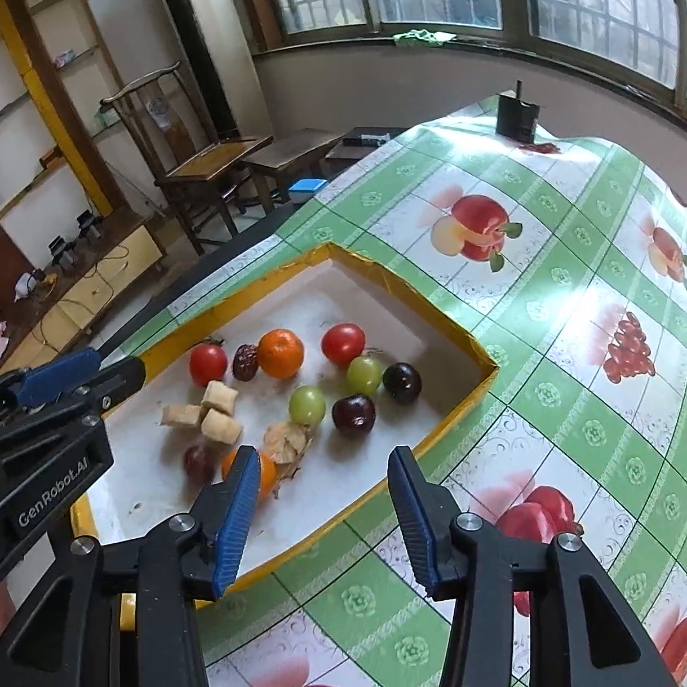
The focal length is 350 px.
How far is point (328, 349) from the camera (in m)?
0.251
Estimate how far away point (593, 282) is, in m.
0.257
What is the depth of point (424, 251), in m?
0.298
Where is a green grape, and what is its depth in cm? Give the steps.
Pixel: (364, 373)
Opposite edges: (346, 373), (381, 377)
Apparent span = √((381 - 346)² + (377 - 373)²) = 35 px
True span ≈ 2.4 cm
Depth = focal length · true span / apparent span = 350 · 2.4 / 35 = 24.0 cm
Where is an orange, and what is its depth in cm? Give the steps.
Pixel: (279, 353)
Opposite edges: (280, 329), (280, 379)
Apparent span = 379 - 329 = 50 px
True span ≈ 3.6 cm
Depth = focal length · true span / apparent span = 350 · 3.6 / 50 = 25.2 cm
